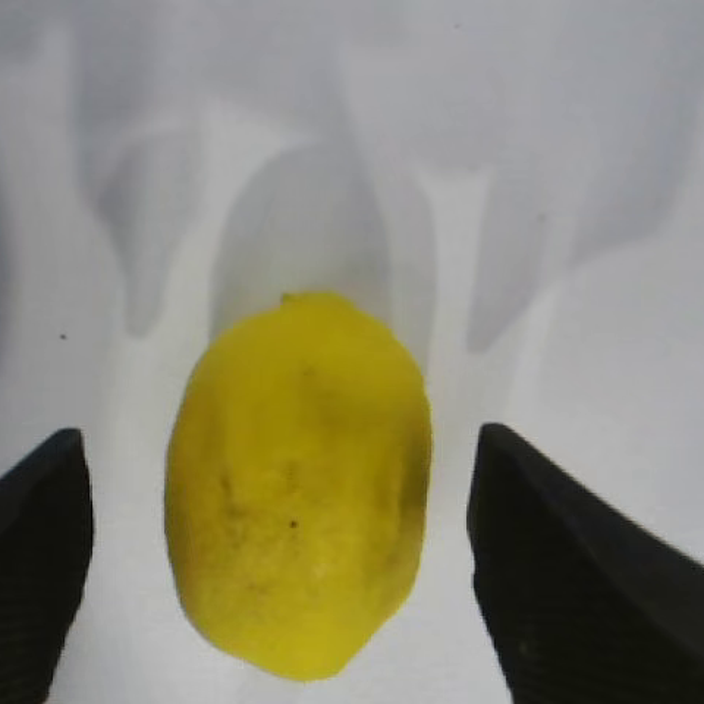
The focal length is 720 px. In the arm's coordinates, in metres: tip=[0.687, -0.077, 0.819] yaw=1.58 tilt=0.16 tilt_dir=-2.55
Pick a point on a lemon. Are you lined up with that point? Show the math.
Lemon: at (298, 484)
Going straight down, the gripper lands at: (276, 476)
Gap right in the picture ~ 0.005 m
Gap up in the picture ~ 0.005 m
Picture right, in the arm's axes = (cos(yaw), sin(yaw)) = (cos(1.58), sin(1.58)) = (-0.009, 1.000)
Picture up, in the arm's axes = (-sin(yaw), cos(yaw)) = (-1.000, -0.009)
Move = gap right * picture right + gap up * picture up = 0.005 * (-0.009, 1.000) + 0.005 * (-1.000, -0.009) = (-0.005, 0.005) m
Target = tip + move = (0.687, -0.077) + (-0.005, 0.005) = (0.682, -0.072) m
Length of the move = sqrt((-0.005)**2 + 0.005**2) = 0.007 m
Lined up (within 0.02 m)? 0.007 < 0.02, so yes
